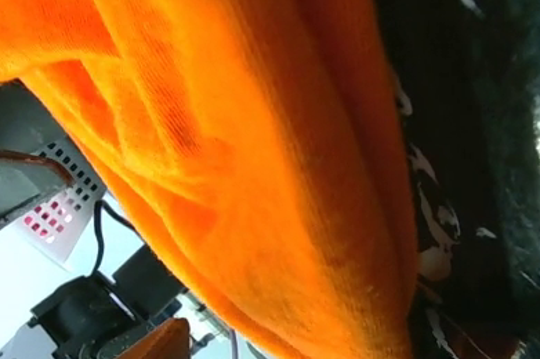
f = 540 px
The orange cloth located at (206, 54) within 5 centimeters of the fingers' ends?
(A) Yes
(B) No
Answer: (B) No
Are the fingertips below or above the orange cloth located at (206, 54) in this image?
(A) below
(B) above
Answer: (A) below
